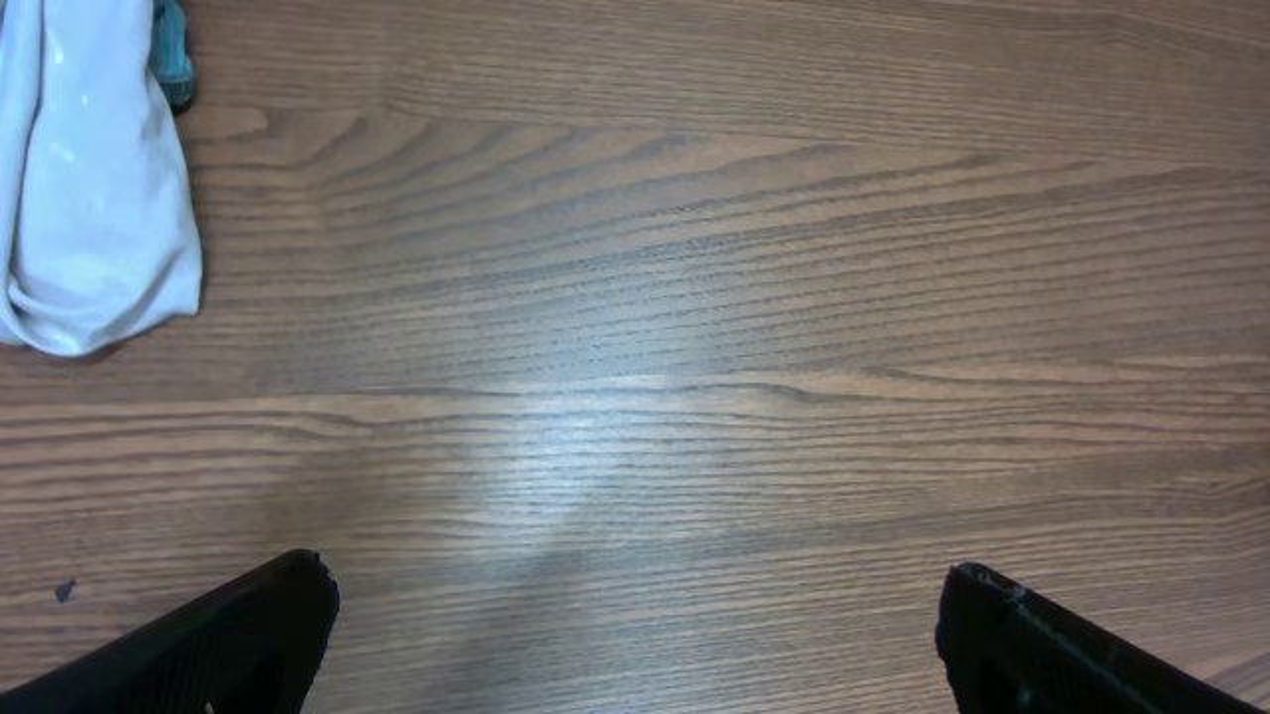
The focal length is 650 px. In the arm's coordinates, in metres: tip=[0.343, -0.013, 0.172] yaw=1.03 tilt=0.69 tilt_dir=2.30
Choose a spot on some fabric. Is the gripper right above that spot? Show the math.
Fabric: pixel (100, 235)
Going straight down, the gripper lands at: (529, 520)
Gap right in the picture ≈ -0.153 m
Gap up in the picture ≈ 0.096 m
Picture right, in the arm's axes = (cos(yaw), sin(yaw)) = (cos(1.03), sin(1.03)) = (0.515, 0.857)
Picture up, in the arm's axes = (-sin(yaw), cos(yaw)) = (-0.857, 0.515)
Move = gap right × picture right + gap up × picture up = -0.153 × (0.515, 0.857) + 0.096 × (-0.857, 0.515) = (-0.161, -0.082) m
Target = tip + move = (0.343, -0.013) + (-0.161, -0.082) = (0.182, -0.095) m
Distance to move = √((-0.161)² + (-0.082)²) = 0.181 m
Lined up (within 0.02 m)? 0.181 ≥ 0.02, so no
